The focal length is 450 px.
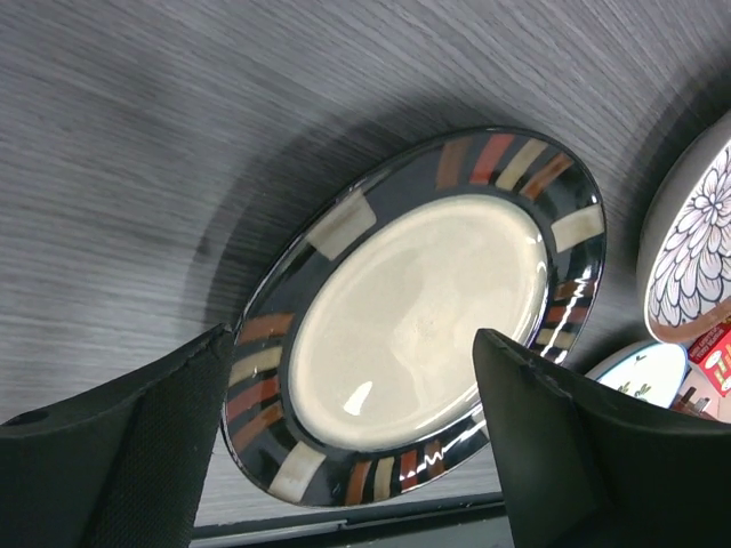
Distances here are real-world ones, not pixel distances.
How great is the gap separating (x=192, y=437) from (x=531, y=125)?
198 mm

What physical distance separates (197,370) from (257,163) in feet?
0.270

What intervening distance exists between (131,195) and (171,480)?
0.095 m

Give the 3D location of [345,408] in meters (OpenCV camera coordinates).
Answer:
(-0.011, 0.070, 0.240)

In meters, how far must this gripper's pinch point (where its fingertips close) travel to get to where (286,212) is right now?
0.060

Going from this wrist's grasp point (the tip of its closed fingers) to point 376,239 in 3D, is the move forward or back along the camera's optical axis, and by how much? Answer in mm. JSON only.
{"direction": "forward", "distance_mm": 40}

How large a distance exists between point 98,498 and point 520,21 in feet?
0.693

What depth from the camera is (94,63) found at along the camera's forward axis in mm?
127

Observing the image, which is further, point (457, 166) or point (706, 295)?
point (706, 295)

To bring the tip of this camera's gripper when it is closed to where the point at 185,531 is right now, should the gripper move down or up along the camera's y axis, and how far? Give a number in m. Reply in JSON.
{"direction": "down", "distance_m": 0.043}

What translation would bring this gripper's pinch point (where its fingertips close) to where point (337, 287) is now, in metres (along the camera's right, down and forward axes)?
(-0.009, -0.014, 0.045)

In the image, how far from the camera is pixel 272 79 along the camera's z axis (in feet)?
0.499

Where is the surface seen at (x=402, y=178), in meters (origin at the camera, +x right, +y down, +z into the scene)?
(0.014, -0.037, 0.170)

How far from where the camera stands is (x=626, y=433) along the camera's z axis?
0.216 ft

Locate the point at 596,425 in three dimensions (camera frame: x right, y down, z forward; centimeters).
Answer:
(3.8, 2.5, 7.4)

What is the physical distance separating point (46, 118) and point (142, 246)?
0.048m

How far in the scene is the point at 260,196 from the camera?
0.171 metres

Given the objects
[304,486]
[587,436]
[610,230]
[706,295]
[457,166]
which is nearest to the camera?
[587,436]

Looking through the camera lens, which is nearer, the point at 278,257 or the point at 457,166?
the point at 278,257

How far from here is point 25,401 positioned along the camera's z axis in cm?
16.7

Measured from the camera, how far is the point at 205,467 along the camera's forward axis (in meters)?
0.120

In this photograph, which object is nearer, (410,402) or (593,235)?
(593,235)

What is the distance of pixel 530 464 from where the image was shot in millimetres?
102

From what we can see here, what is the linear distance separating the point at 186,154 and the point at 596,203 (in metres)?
0.195

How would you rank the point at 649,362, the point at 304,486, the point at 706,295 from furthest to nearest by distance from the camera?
the point at 649,362, the point at 706,295, the point at 304,486

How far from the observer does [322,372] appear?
21.8cm

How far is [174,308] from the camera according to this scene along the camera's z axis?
0.579 ft
